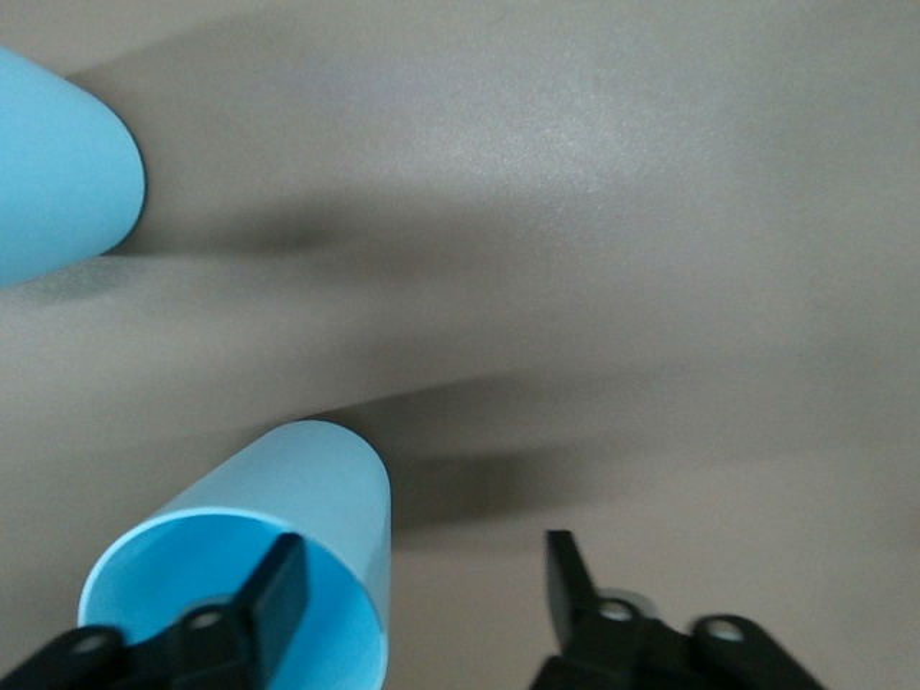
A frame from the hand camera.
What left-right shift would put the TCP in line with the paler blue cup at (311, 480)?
That's 0.033m to the left.
